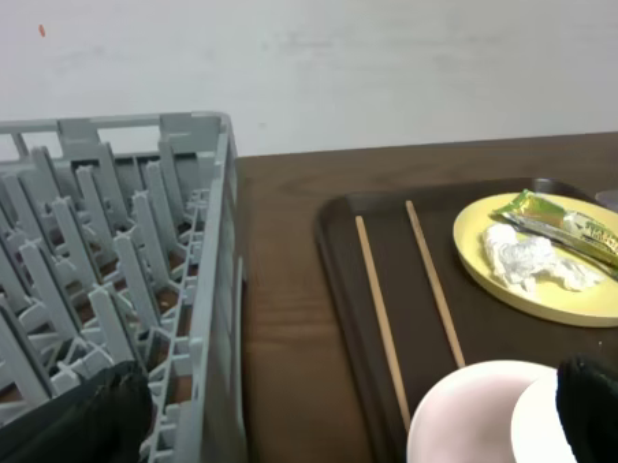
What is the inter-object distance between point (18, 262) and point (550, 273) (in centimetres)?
43.1

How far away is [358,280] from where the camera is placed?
0.37 metres

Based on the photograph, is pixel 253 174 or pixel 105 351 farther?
pixel 253 174

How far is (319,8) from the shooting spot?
529mm

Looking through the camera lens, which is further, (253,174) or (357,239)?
(253,174)

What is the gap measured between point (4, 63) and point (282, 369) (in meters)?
0.50

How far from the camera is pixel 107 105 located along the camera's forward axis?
0.57m

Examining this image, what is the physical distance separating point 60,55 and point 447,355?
535 millimetres

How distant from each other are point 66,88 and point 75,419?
1.896 feet

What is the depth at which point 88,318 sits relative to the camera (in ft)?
1.14

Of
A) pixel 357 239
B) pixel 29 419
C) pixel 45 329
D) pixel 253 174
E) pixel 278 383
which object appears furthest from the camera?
pixel 253 174

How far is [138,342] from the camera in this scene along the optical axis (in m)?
0.32

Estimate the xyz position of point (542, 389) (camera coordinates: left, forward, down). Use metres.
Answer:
(-0.096, 0.175, 0.066)

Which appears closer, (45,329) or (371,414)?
(371,414)

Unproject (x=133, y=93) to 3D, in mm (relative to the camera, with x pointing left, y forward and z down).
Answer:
(215, 565, -170)

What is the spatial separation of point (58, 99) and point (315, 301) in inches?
16.88

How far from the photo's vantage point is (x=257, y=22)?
532mm

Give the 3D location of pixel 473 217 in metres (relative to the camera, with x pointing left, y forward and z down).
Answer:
(-0.163, 0.426, -0.013)

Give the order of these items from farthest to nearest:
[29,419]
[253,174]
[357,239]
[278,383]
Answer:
[253,174]
[357,239]
[278,383]
[29,419]

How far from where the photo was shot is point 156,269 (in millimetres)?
372

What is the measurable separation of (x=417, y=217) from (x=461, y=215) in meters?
0.05

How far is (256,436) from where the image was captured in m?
0.26

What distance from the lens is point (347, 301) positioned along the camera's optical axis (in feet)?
1.15
